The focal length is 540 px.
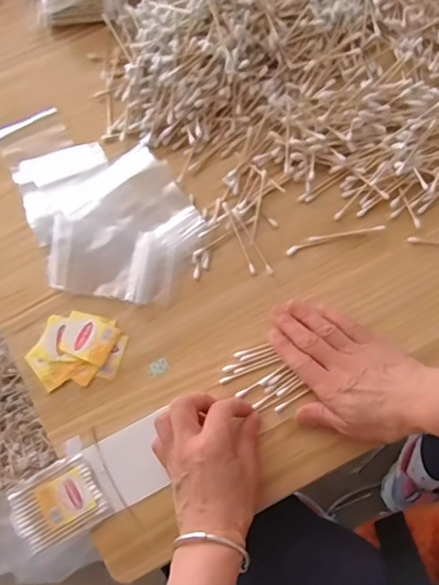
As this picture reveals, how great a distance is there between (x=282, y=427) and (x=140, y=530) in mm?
152

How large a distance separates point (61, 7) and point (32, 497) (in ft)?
1.53

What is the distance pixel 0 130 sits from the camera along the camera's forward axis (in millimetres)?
596

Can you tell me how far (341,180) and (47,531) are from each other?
1.327 feet

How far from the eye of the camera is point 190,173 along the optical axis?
0.55m

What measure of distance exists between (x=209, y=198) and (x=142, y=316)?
13.1cm

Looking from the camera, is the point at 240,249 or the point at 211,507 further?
the point at 240,249

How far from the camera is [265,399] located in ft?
1.53

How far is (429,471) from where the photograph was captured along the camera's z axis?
745 millimetres

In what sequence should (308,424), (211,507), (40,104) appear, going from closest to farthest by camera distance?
(211,507) → (308,424) → (40,104)

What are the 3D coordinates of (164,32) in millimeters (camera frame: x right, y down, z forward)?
(-44, -232, 547)

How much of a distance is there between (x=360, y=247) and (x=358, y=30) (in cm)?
21.4

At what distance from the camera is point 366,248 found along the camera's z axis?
504 mm

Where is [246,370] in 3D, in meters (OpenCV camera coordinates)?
(0.026, 0.072, 0.475)

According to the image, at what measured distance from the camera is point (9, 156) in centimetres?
57.8

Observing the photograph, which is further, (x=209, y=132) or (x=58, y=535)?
(x=209, y=132)

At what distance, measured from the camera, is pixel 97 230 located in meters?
0.53

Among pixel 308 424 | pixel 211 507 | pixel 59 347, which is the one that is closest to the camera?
pixel 211 507

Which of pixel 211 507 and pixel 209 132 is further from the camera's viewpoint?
pixel 209 132

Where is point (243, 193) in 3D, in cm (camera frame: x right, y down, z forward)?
(2.7, -8.9, 52.7)

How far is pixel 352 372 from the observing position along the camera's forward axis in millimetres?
426

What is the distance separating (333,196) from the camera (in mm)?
513

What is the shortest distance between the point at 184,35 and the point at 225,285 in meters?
0.23
